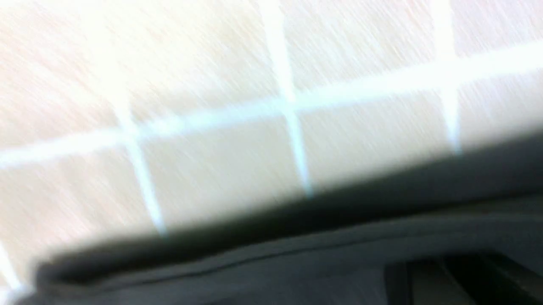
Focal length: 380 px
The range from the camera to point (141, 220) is 127 mm.
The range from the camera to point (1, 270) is 130 mm.
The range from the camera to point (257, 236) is 128 mm.
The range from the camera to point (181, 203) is 126 mm.
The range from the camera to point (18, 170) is 121 mm.
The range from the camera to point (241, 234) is 128 mm.
